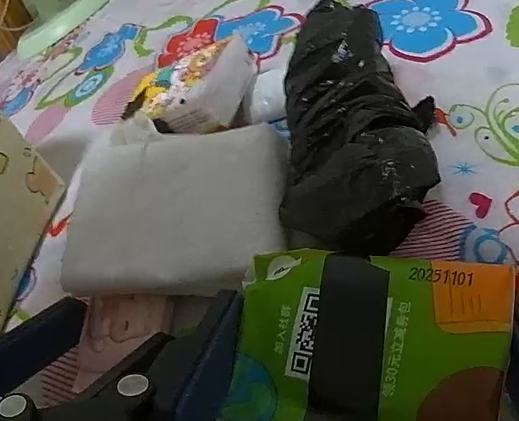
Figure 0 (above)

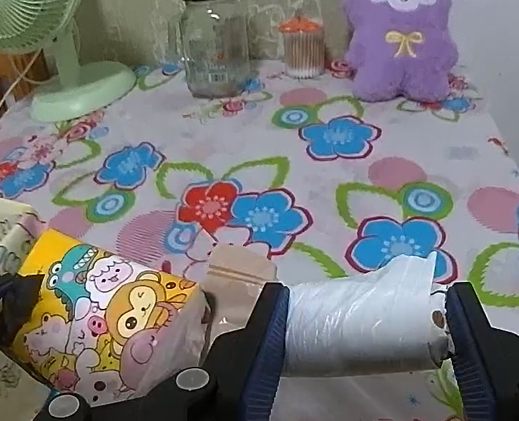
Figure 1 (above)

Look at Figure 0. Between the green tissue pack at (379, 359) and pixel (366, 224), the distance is 4.2 cm.
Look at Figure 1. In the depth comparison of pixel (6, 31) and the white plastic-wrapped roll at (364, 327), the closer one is the white plastic-wrapped roll at (364, 327).
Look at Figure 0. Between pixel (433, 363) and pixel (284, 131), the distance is 13.5 cm.
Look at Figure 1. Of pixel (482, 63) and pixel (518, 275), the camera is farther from pixel (482, 63).
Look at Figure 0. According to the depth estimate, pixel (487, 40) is 18.6 cm from the camera.
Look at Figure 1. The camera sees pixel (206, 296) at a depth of 13.2 cm.
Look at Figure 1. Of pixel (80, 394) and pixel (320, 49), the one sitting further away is pixel (320, 49).
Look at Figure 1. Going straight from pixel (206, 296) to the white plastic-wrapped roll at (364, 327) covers 5.1 cm.
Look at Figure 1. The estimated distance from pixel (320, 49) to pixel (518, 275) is 40.0 cm.
